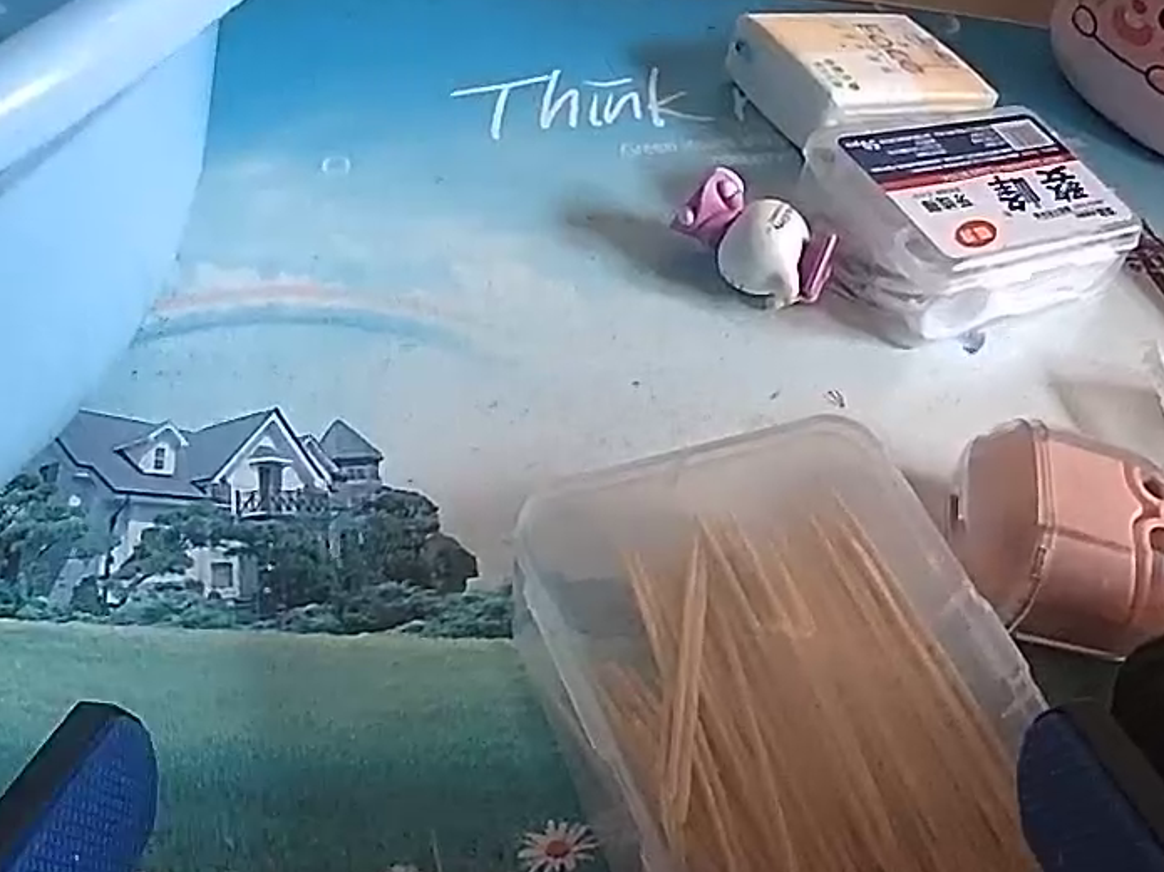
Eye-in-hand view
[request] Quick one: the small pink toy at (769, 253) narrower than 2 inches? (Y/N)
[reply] Y
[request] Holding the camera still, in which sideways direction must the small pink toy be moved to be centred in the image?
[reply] left
